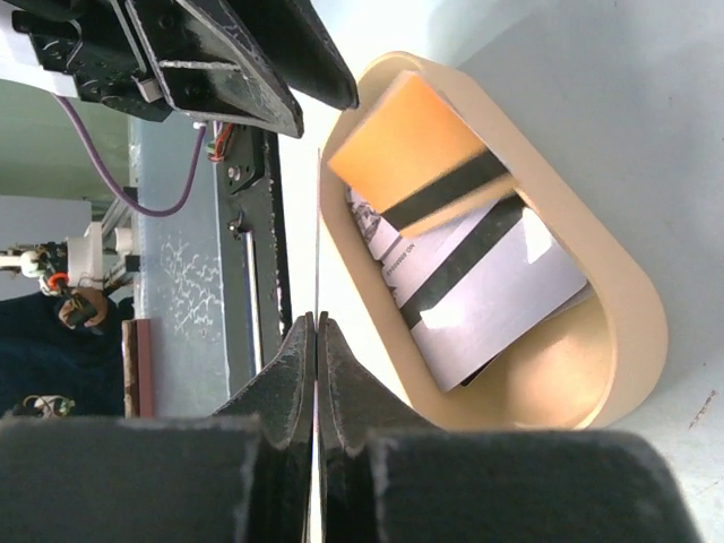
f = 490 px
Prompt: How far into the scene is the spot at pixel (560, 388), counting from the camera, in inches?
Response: 8.1 inches

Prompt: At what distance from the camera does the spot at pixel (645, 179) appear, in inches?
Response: 7.2 inches

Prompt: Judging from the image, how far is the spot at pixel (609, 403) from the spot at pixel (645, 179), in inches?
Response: 3.3 inches

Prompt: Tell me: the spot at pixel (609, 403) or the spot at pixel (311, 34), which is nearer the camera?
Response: the spot at pixel (609, 403)

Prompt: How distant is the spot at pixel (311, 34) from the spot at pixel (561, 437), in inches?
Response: 7.4 inches

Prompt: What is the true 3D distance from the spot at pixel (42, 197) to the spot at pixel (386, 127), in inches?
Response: 86.8 inches

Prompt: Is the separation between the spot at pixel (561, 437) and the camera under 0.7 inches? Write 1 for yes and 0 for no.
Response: 0

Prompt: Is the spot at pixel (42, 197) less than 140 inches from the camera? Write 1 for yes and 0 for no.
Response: 1

